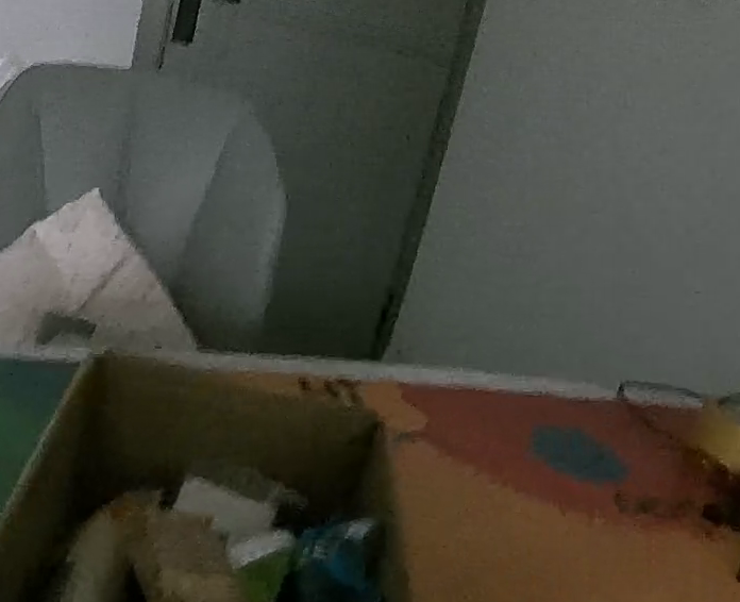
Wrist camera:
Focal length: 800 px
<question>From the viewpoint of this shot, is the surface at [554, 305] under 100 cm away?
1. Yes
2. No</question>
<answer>2</answer>
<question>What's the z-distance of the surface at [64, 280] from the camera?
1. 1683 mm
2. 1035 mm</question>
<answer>2</answer>
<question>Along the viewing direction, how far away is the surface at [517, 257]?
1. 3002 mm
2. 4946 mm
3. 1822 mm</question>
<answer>3</answer>
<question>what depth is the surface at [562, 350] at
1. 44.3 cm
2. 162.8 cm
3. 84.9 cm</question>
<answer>2</answer>
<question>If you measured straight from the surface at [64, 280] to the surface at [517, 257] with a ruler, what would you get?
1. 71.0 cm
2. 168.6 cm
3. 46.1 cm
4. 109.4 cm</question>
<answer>4</answer>
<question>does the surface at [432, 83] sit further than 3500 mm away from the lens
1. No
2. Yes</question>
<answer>1</answer>
